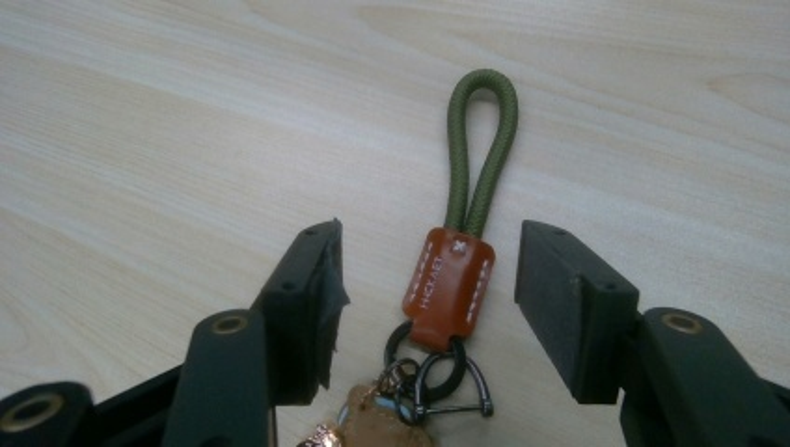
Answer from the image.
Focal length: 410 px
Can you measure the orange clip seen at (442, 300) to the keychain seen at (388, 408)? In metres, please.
0.041 m
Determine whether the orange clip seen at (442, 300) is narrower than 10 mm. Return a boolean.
false
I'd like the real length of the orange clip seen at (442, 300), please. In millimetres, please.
40 mm
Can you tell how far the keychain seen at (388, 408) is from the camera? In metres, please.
0.135 m
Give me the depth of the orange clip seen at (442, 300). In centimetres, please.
13.5 cm
